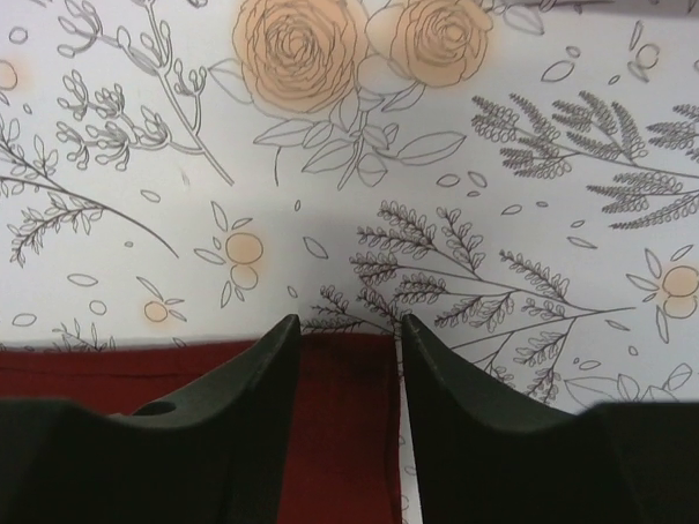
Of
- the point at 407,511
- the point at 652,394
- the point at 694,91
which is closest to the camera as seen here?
the point at 694,91

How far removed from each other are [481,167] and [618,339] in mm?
72

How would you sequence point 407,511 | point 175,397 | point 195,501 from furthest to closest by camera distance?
point 407,511, point 175,397, point 195,501

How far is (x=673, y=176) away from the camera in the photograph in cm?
12.9

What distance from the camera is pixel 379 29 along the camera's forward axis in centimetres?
12.8

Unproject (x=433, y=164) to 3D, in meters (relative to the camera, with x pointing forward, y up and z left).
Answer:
(0.137, 0.029, -0.025)

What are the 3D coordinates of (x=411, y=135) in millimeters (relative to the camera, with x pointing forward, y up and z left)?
(135, 38, -19)

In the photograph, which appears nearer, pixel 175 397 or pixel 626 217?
pixel 175 397

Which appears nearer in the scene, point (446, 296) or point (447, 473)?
point (447, 473)

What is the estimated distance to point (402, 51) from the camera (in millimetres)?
129

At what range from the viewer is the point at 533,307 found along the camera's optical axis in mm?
145

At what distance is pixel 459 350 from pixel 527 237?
0.044 meters

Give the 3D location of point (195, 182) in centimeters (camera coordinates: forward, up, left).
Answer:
(14.7, 2.6, 5.0)

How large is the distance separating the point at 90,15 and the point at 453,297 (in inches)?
5.58

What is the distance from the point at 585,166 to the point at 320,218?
3.18 inches

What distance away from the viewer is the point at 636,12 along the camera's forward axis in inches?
4.71

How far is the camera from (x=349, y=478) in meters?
0.170

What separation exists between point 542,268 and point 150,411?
117 mm

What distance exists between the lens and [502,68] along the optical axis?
0.418 feet

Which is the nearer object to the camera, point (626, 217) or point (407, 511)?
point (626, 217)

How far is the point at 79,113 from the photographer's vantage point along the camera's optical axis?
146 mm

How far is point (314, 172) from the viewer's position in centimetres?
14.2

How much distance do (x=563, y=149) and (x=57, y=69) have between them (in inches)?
6.20
